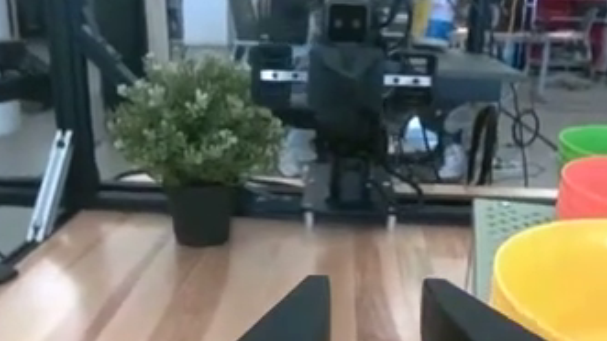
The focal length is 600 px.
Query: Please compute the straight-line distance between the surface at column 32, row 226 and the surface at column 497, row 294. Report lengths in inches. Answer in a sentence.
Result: I'd say 26.1 inches.
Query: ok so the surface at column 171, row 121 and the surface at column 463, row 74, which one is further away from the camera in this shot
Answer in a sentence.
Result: The surface at column 463, row 74 is the farther one.
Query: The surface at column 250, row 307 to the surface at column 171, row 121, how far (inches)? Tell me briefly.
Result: ~8.1 inches
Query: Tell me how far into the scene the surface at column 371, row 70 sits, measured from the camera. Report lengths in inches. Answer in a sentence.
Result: It's about 22.5 inches away.
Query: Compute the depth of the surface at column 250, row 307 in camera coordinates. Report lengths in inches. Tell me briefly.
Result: 22.2 inches.
